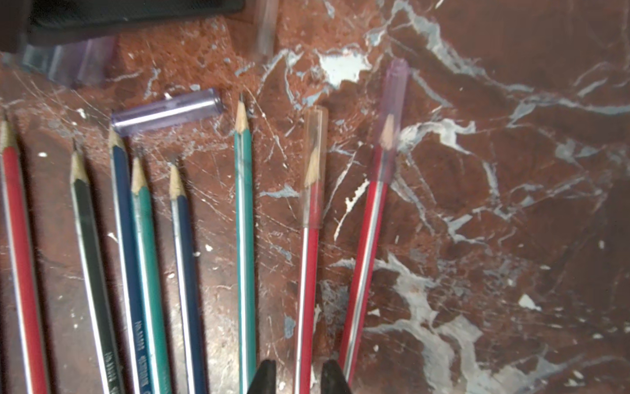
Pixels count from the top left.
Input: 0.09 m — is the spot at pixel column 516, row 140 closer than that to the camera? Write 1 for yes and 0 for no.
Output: 0
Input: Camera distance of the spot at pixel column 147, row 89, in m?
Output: 0.132 m from the camera.
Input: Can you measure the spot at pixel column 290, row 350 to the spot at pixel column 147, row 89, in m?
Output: Around 0.126 m.
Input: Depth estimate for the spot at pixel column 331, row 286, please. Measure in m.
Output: Somewhere near 0.127 m.
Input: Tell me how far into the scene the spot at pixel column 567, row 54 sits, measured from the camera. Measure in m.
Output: 0.131 m.
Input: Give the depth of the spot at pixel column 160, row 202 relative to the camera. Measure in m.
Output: The spot at pixel column 160, row 202 sits about 0.130 m away.
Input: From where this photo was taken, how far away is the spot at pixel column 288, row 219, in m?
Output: About 0.129 m.
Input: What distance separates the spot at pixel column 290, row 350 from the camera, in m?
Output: Around 0.126 m.
